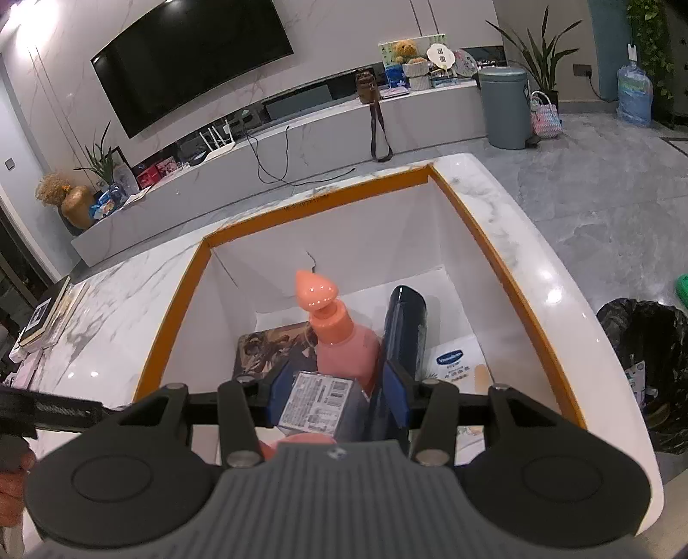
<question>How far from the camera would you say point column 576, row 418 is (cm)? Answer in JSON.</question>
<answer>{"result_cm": 8.2}</answer>
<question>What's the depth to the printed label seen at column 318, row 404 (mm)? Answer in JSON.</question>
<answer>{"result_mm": 197}</answer>
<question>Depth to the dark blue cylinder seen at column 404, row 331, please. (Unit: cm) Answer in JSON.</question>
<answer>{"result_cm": 22.7}</answer>
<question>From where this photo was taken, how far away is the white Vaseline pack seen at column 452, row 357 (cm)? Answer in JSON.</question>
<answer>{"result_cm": 23.8}</answer>
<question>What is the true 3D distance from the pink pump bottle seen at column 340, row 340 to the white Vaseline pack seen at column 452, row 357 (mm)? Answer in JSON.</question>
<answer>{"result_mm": 94}</answer>
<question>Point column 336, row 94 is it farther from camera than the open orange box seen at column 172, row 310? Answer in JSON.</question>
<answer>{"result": true}</answer>
